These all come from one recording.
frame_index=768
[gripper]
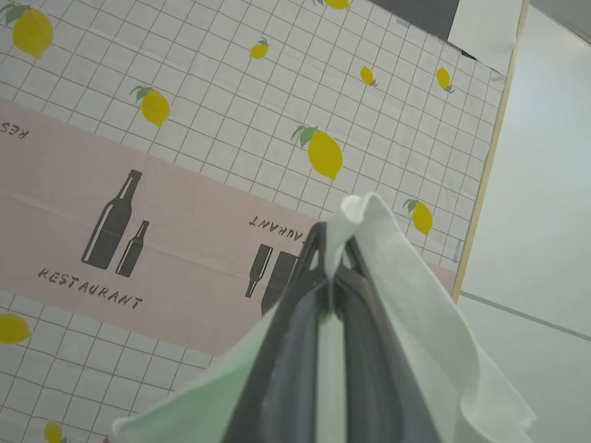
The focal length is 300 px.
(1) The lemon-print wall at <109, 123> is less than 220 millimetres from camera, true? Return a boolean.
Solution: false
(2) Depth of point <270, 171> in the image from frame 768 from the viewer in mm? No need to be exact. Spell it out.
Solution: five hundred twenty-two millimetres
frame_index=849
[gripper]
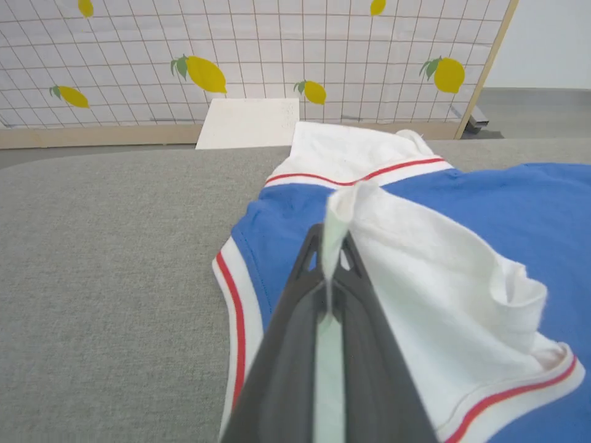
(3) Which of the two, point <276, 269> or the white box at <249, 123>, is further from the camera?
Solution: the white box at <249, 123>
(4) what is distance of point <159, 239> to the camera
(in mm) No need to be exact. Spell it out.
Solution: two hundred twenty-six millimetres
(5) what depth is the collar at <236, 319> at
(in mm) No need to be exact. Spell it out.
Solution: one hundred eighty-one millimetres
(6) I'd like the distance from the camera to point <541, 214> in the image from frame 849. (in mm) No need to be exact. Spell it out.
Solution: two hundred twenty-one millimetres
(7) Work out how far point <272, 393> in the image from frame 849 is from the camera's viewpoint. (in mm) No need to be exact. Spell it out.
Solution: fifty-four millimetres
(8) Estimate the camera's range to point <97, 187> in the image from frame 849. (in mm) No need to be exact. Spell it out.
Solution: two hundred seventy-one millimetres
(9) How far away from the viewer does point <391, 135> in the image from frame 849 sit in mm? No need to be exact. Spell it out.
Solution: two hundred seventy-two millimetres
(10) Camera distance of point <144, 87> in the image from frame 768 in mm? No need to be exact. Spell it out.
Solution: four hundred ninety-one millimetres
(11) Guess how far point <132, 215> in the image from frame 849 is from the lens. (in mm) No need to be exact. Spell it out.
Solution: two hundred forty-four millimetres
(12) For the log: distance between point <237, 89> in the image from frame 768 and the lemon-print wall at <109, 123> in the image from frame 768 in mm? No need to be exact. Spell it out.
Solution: two hundred eight millimetres
